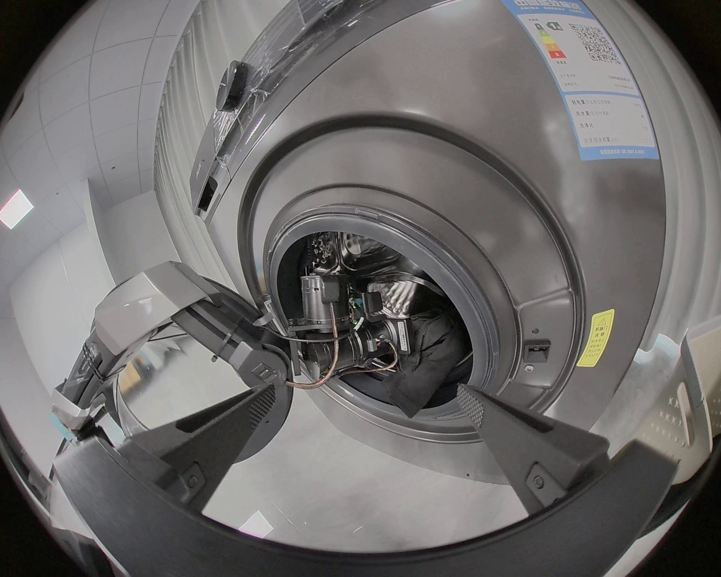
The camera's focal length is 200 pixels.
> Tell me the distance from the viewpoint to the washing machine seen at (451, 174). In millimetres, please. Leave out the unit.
105
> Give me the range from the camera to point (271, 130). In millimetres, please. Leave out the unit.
137
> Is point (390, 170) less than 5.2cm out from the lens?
No
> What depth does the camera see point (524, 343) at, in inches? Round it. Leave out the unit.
5
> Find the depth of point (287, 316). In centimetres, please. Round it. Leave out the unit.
32
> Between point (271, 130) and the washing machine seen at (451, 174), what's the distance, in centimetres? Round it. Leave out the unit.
16
